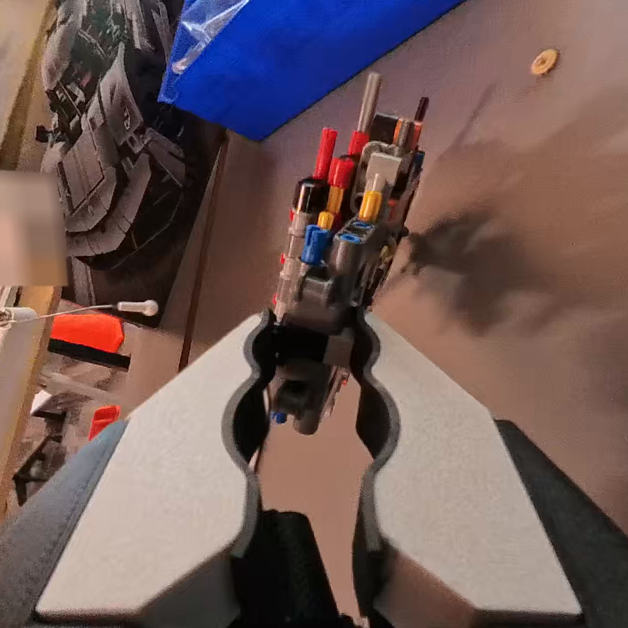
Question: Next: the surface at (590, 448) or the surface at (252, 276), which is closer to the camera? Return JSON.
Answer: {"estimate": "surface at (590, 448)"}

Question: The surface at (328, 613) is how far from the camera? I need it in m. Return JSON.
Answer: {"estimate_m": 0.095}

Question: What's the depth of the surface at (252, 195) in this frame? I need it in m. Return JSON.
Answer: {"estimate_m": 0.520}

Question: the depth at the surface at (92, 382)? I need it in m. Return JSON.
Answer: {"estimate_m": 3.463}

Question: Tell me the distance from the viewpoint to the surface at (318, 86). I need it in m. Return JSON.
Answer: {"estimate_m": 0.451}

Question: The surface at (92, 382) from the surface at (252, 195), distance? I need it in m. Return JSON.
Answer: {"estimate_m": 3.350}

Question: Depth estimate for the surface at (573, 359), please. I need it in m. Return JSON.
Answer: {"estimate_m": 0.214}

